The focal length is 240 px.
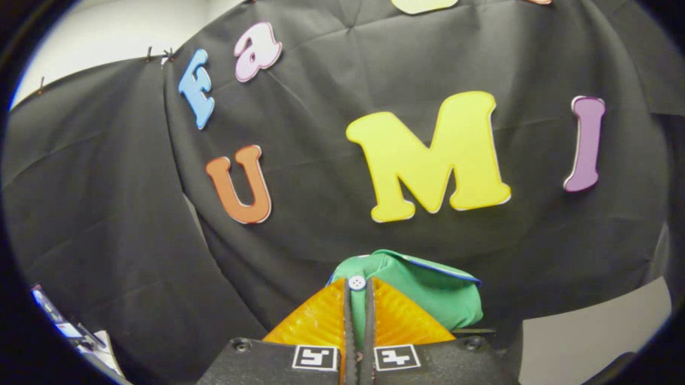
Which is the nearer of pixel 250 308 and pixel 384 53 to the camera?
pixel 384 53

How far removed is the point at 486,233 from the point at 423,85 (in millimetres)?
461

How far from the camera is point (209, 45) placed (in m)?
0.687

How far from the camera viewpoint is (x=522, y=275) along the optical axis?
546 mm

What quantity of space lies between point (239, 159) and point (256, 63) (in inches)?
14.39

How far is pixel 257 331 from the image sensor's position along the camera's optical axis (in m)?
0.897

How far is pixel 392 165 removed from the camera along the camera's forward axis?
0.576 metres

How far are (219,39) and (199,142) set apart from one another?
1.613ft

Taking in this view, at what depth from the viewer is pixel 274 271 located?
2.863 ft

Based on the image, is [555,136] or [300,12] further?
[300,12]

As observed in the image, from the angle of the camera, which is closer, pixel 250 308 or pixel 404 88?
pixel 404 88

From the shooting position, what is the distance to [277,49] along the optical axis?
577 millimetres

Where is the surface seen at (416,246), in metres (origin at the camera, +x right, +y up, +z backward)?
(0.202, -0.176, -0.632)

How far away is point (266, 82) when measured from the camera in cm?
63.4

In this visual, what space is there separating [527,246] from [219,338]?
129.1 cm

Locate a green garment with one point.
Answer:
[434,286]

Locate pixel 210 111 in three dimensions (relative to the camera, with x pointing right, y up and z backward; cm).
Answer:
(-50.1, 33.3, -75.4)

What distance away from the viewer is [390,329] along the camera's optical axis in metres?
0.085

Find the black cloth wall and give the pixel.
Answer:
[101, 210]
